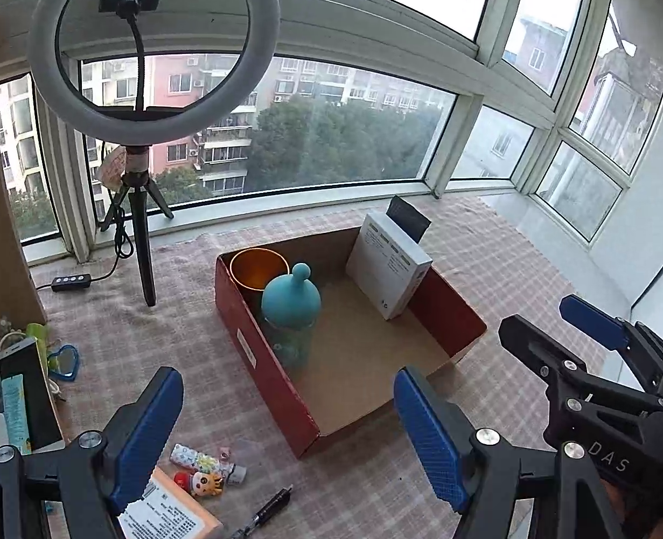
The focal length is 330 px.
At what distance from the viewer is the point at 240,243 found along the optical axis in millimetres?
546

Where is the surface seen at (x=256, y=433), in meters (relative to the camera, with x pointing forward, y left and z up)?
(0.326, 0.079, -0.181)

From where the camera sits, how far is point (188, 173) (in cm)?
51.2

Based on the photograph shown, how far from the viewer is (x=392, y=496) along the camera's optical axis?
0.31m

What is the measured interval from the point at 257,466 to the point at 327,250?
0.32 m

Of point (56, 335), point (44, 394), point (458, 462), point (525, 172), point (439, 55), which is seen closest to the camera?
point (458, 462)

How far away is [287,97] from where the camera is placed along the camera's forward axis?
516 mm

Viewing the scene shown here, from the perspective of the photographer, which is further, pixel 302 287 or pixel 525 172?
pixel 525 172

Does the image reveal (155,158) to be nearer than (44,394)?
No

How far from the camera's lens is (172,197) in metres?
0.52

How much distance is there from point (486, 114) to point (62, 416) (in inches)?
47.21

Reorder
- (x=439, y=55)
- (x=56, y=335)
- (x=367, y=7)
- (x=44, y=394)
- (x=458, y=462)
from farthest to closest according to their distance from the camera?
(x=439, y=55), (x=367, y=7), (x=56, y=335), (x=44, y=394), (x=458, y=462)

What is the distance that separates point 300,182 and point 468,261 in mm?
413

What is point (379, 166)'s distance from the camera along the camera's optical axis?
2.564 ft

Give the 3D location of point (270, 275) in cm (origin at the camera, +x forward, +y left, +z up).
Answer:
(42.5, 8.0, -0.7)

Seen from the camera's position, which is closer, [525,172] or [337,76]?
[337,76]

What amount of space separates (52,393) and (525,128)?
1.56 metres

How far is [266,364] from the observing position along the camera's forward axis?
323 mm

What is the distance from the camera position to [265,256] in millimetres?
418

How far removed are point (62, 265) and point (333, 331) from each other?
1.452ft

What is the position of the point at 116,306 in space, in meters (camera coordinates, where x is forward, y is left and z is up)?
(0.382, 0.294, -0.050)

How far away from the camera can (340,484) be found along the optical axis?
1.006ft

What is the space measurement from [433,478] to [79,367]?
1.334 feet
